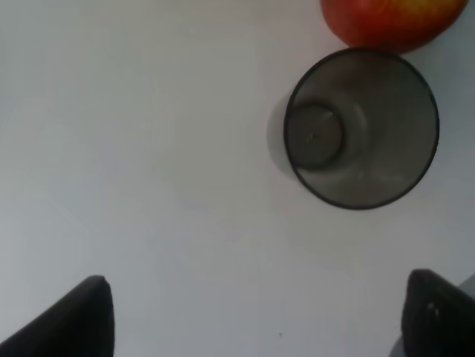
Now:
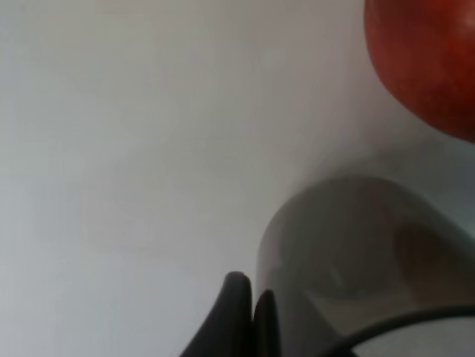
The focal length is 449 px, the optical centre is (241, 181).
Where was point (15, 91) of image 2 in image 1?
[126, 50]
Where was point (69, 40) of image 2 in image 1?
[156, 22]
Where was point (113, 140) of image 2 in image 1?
[177, 77]
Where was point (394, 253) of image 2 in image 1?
[340, 146]
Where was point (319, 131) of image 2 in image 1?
[294, 73]
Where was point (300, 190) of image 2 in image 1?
[284, 108]
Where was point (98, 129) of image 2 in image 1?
[170, 71]
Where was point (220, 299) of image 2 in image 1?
on the gripper
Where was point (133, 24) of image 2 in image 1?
[191, 14]
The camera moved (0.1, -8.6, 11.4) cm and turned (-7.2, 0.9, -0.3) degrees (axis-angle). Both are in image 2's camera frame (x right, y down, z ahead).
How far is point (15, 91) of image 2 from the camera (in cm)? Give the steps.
Match in image 1: (126, 50)
Lens distortion: small
Corrected for the turn = (126, 50) rotated by (7.2, -0.9, 0.3) degrees = (114, -15)
Parallax in y = -15 - 91 = -106 px
Pixels from centre = -15 - 181 = -196 px
Depth = (focal length × move down - pixels from centre × move ahead) / parallax = (449 × (-8.6) - (-196) × 11.4) / (-106) = (-3861.4 - (-2234.4)) / (-106) = -1627 / (-106) = 15.3 cm
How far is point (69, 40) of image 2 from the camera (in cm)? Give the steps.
Match in image 1: (156, 22)
Lens distortion: small
Corrected for the turn = (156, 22) rotated by (7.2, -0.9, 0.3) degrees = (145, -46)
Parallax in y = -46 - 40 = -86 px
Pixels from centre = -46 - 181 = -227 px
Depth = (focal length × move down - pixels from centre × move ahead) / parallax = (449 × (-8.6) - (-227) × 11.4) / (-86) = (-3861.4 - (-2587.8)) / (-86) = -1273.6 / (-86) = 14.8 cm
